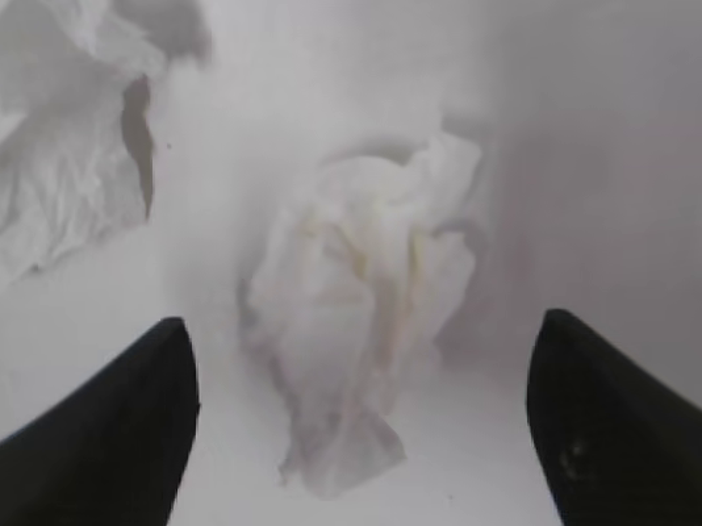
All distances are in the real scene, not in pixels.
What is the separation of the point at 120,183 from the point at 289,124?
0.039m

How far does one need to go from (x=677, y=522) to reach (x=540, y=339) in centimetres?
4.6

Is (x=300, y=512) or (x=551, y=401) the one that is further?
(x=300, y=512)

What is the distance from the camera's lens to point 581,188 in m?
0.139

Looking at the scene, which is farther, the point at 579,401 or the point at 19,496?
the point at 579,401

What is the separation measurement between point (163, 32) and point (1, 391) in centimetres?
9.9

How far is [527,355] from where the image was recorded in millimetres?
157

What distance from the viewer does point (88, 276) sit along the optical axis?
0.497ft

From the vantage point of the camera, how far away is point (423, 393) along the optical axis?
0.162 m

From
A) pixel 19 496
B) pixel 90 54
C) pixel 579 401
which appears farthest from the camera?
pixel 90 54

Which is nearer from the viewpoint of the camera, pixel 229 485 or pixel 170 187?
pixel 170 187

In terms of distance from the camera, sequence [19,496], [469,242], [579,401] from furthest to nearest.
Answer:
[469,242] > [579,401] > [19,496]

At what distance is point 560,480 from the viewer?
110mm

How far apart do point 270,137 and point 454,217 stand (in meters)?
0.044

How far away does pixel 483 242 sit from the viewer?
145 millimetres

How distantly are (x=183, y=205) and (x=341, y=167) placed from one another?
3.6cm

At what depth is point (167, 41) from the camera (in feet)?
0.424

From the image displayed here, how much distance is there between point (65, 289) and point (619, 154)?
128 mm

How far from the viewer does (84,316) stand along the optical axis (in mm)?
156

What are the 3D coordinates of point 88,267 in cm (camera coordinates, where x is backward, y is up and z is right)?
(-15.1, -0.1, -6.0)

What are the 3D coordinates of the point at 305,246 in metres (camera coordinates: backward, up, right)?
(-0.147, 0.004, -0.010)

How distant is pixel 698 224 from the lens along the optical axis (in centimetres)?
14.1

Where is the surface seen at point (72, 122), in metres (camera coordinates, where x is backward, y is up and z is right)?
(-0.127, 0.027, -0.054)
